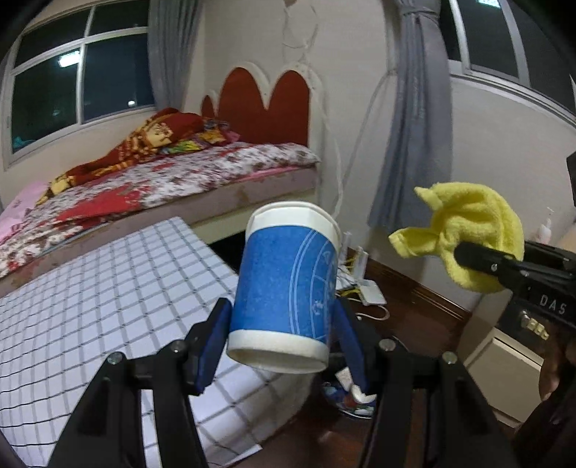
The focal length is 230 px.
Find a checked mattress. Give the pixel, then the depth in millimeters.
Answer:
(104, 287), 319 millimeters

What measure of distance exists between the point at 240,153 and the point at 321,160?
41.1 cm

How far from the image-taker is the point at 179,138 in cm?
121.4

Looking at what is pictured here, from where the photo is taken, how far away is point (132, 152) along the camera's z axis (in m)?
1.151

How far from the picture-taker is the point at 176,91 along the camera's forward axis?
1536 mm

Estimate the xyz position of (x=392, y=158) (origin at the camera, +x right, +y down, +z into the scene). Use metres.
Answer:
(0.346, -0.251, 0.655)

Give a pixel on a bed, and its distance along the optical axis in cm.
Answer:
[160, 181], 63.0 cm

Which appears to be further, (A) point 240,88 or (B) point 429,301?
(A) point 240,88

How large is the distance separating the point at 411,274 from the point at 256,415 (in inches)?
36.30

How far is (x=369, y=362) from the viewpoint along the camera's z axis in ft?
0.219

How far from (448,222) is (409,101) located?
63.4 cm

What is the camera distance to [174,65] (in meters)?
1.387

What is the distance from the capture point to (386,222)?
0.776 meters

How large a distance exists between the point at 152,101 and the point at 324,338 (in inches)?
90.16

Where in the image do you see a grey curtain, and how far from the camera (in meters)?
(412, 140), 0.582 meters

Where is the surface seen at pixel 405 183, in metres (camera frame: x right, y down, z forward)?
(0.383, -0.168, 0.648)

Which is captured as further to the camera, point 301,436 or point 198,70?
point 198,70

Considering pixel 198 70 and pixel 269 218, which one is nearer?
pixel 269 218

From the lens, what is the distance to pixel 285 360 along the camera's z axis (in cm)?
10.0

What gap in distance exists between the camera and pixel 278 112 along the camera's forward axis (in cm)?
109.6
